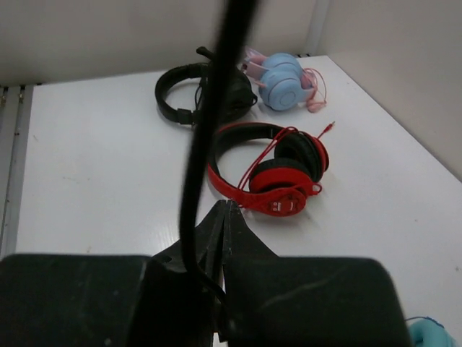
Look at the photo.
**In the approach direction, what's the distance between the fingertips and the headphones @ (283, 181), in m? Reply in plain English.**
Along where the gripper points, the separation between its tips and the headphones @ (283, 181) is 0.143 m.

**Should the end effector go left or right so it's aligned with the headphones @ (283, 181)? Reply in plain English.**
With respect to the fingers, the headphones @ (283, 181) is located on the right.

